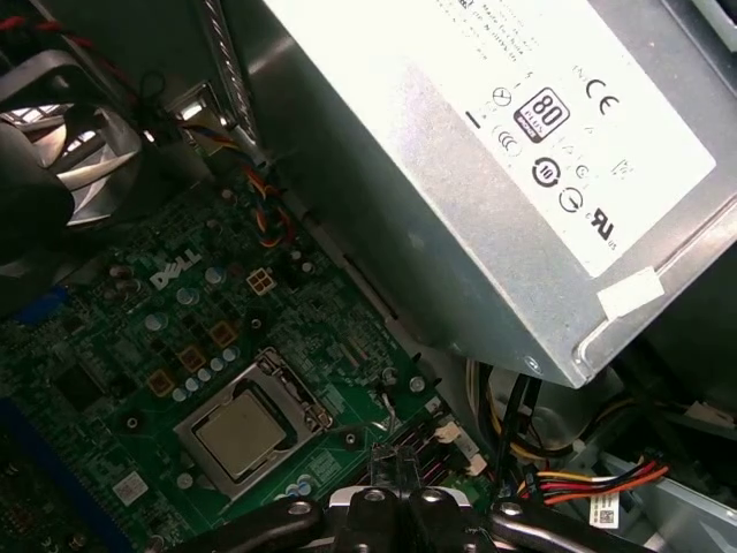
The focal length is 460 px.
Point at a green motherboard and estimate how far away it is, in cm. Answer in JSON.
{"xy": [167, 317], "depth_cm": 22.5}
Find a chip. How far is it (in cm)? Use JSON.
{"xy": [159, 383], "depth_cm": 21.6}
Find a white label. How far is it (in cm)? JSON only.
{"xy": [541, 80], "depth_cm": 10.2}
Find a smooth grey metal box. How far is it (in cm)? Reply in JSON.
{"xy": [372, 146], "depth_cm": 10.2}
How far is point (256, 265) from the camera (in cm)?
23.2
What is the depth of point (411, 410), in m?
0.24
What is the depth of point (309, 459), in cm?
22.8
